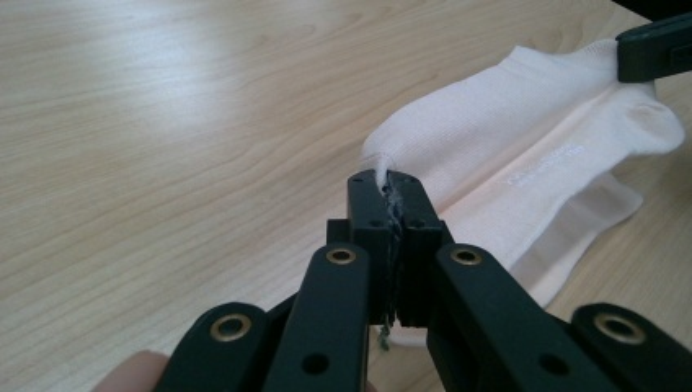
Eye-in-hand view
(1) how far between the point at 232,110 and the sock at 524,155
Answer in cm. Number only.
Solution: 15.9
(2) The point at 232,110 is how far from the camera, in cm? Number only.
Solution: 21.0
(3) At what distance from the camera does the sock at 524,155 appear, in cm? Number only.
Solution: 15.3
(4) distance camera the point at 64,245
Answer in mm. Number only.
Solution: 146
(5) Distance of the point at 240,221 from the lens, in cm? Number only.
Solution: 16.7
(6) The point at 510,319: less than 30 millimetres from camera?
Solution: no
